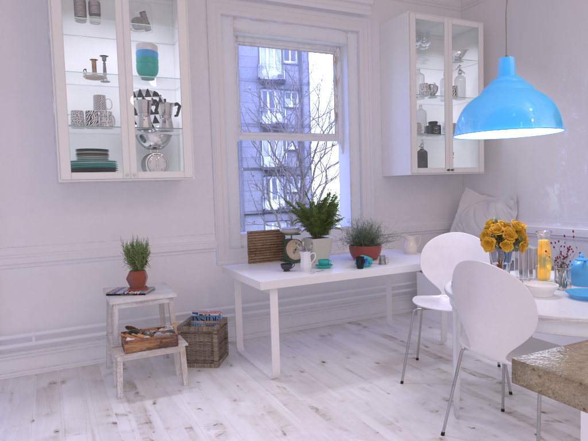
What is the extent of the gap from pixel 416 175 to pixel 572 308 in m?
2.70

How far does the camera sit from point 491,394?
278 centimetres

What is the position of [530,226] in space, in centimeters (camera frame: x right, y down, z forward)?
(198, 5, 425)

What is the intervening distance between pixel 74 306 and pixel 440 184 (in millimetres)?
3316

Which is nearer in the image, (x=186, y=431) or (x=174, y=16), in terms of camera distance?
(x=186, y=431)

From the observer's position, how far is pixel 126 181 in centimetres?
356

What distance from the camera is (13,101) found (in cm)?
325

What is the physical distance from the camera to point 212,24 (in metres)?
3.79

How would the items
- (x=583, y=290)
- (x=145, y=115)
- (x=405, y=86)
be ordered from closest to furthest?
(x=583, y=290) → (x=145, y=115) → (x=405, y=86)

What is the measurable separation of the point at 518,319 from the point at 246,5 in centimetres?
306

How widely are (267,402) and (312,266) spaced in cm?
102

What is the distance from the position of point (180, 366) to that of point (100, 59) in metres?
1.95

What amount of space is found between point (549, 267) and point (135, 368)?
2.58m

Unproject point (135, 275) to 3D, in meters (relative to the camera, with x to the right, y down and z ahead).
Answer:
(-0.98, 0.34, 3.13)

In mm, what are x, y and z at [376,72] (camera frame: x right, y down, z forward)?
(720, -1296, 4447)

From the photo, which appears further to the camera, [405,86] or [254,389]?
[405,86]

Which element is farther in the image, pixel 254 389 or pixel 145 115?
pixel 145 115

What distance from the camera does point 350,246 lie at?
3.68 metres

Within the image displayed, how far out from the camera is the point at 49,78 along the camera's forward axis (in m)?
3.34

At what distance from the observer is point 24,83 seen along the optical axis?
129 inches

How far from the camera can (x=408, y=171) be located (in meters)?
4.19

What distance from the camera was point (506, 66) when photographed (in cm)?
269

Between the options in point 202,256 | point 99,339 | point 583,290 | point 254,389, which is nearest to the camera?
point 583,290
